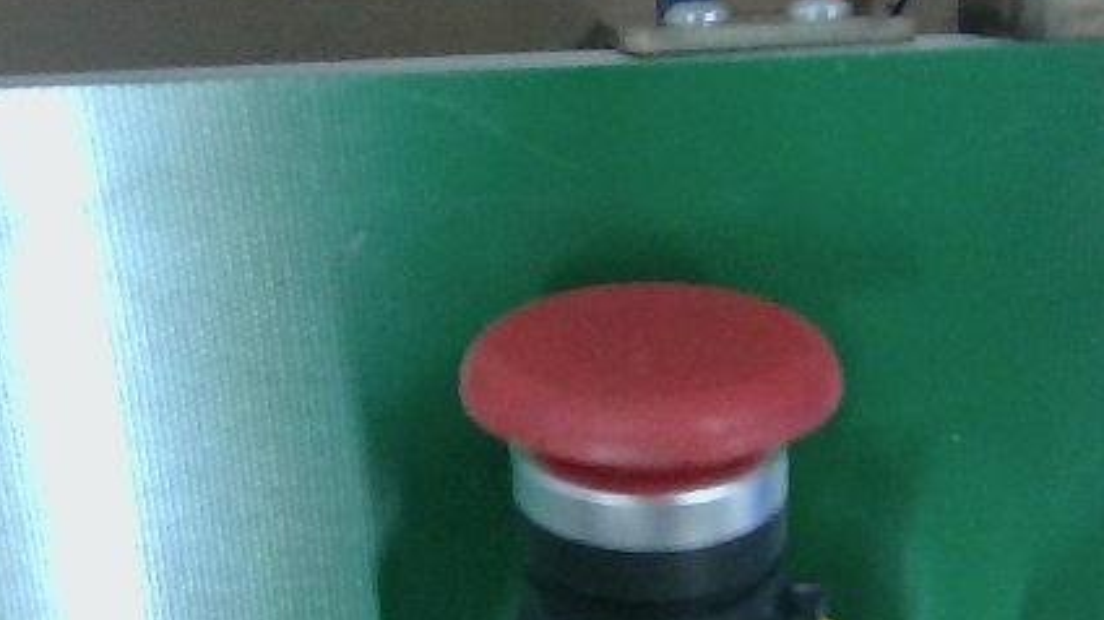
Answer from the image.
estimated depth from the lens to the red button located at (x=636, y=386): 123 millimeters
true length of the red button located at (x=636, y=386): 40 millimeters
